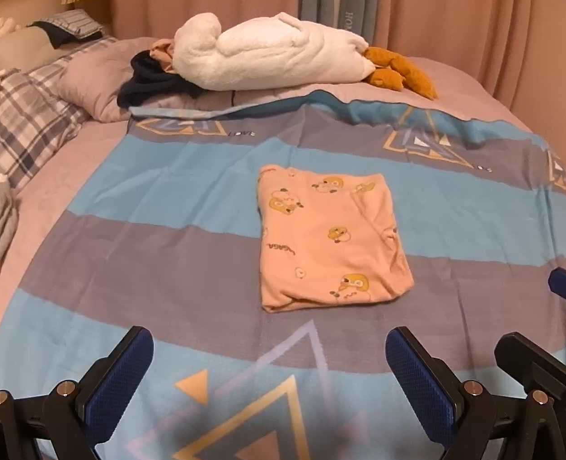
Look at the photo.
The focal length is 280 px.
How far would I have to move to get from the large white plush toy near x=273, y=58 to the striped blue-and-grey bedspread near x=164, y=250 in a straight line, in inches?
18.5 inches or so.
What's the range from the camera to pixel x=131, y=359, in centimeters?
The camera is 8.1 centimeters from pixel x=131, y=359.
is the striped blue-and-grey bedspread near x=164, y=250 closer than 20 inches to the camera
Yes
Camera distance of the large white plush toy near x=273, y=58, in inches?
The depth is 21.0 inches.
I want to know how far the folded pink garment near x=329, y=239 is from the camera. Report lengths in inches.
Somewhere near 12.3 inches.
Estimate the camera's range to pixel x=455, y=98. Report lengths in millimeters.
It's about 723 millimeters away.
